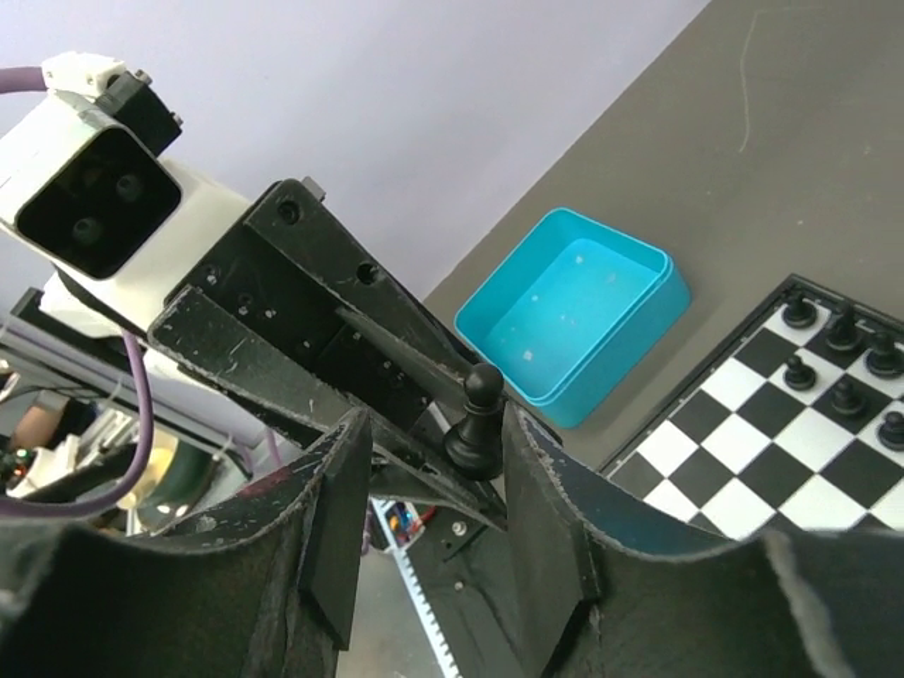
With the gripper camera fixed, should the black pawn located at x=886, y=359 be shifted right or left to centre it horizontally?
Left.
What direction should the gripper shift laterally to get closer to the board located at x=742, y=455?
Right.
